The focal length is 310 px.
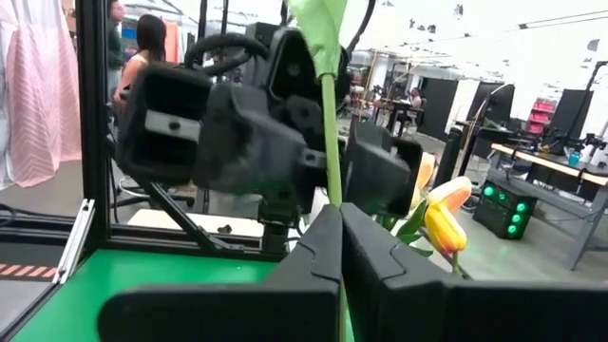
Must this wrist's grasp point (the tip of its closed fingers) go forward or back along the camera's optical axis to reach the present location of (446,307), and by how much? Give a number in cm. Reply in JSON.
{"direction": "back", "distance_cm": 7.2}

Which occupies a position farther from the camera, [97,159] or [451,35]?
[451,35]

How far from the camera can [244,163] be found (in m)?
0.155

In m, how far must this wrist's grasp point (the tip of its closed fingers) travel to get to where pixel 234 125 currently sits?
0.077

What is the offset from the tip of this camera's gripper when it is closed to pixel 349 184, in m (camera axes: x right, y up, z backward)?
(0.016, 0.010, -0.068)

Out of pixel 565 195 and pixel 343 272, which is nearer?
pixel 343 272

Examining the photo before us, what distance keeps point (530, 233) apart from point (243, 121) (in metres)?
3.841

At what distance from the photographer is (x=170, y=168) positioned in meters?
0.167

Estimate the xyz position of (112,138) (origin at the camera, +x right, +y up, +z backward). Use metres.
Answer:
(-0.359, 0.058, -0.579)

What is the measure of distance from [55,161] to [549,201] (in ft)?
15.417

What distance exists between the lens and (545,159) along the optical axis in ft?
9.481

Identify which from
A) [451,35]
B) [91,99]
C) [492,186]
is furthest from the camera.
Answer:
[451,35]

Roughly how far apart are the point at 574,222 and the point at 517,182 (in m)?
0.569

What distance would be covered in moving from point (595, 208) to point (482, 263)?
40.48 inches

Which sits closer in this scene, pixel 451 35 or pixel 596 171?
pixel 596 171

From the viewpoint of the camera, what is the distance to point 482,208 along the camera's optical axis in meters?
3.290

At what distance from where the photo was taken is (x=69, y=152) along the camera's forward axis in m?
3.214

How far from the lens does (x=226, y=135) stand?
15.8 centimetres

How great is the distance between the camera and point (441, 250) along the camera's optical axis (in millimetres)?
297

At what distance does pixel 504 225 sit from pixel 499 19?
3.280 metres

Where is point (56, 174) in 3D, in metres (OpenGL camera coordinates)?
(-2.377, -0.051, -2.951)

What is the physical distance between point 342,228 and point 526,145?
398.9cm

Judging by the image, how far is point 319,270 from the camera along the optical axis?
63 mm

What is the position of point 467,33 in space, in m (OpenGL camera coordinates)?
(2.569, 2.106, -4.761)

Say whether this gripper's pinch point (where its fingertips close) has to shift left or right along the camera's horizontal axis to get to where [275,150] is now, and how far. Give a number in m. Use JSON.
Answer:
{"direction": "left", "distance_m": 0.024}

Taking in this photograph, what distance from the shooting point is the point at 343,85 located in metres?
0.213

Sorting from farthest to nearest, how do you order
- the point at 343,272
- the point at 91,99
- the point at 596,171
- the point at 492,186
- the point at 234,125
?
the point at 492,186 → the point at 596,171 → the point at 91,99 → the point at 234,125 → the point at 343,272
